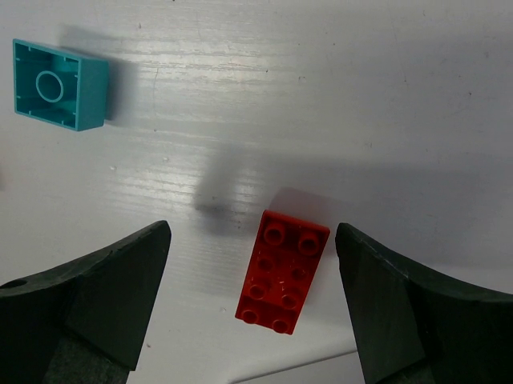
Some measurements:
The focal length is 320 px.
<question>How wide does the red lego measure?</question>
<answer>To grasp the red lego, the gripper must open about 3.0 centimeters.</answer>
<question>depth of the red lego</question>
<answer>In this image, the depth of the red lego is roughly 14.4 centimeters.</answer>
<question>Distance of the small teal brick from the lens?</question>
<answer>The small teal brick has a depth from the camera of 12.5 centimeters.</answer>
